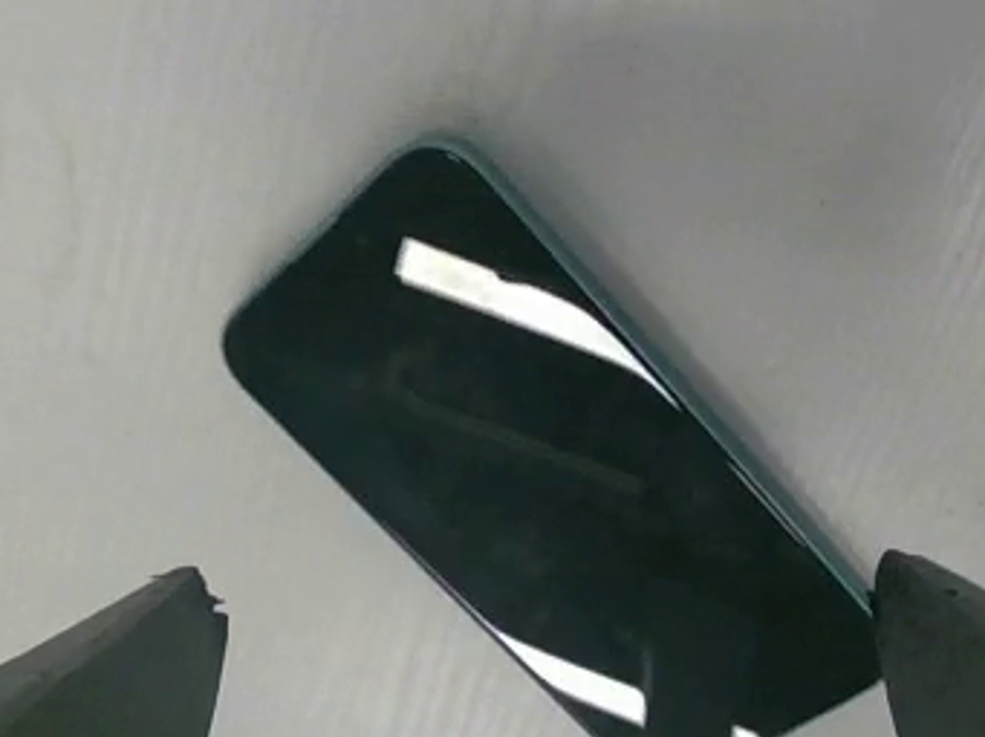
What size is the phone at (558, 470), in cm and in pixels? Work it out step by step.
Actual size ≈ 14.4 cm
Edge pixels: (322, 234), (808, 720)
Size in pixels = √((808 − 322)² + (720 − 234)²) = 687 px
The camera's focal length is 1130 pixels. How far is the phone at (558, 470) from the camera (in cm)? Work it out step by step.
Distance = focal length × actual size / size in pixels = 1130 × 14.4 / 687 = 23.7 cm
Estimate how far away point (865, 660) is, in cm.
23.6
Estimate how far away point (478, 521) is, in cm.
23.8
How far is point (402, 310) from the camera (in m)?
0.220
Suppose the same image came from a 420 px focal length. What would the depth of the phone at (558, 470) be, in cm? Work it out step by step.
Distance = focal length × actual size / size in pixels = 420 × 14.4 / 687 = 8.8 cm
